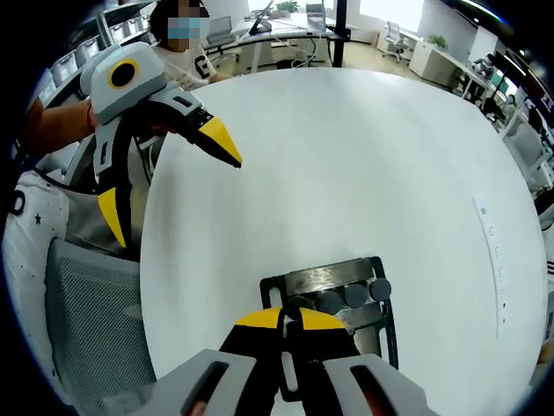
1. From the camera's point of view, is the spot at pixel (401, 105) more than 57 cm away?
no
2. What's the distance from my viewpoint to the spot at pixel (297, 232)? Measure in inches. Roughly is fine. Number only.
8
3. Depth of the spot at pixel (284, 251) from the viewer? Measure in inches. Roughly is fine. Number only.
8
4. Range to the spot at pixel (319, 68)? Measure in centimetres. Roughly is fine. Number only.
41
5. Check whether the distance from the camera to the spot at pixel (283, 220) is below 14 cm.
no
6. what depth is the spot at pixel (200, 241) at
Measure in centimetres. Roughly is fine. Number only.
22
